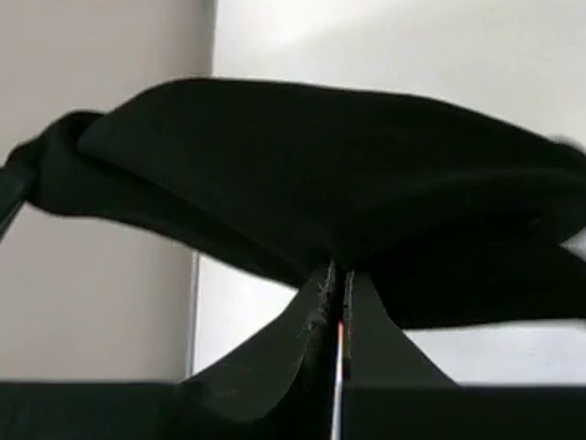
Seen from the camera, pixel x=73, y=29 lies at a depth of 876 mm.
Checking pixel x=235, y=298 against pixel x=421, y=41, the one with less depth is pixel x=421, y=41.
The distance from the camera to pixel x=169, y=118 is 248 mm.
From the viewpoint of this photo, pixel x=403, y=4 is 635 mm away.
Given pixel x=512, y=29 and pixel x=497, y=241, the farther one from the lens is pixel x=512, y=29.
The distance of pixel x=421, y=41 from pixel x=403, y=4 is about 51 mm.
The distance of pixel x=512, y=29 from pixel x=235, y=298 is about 464 mm.
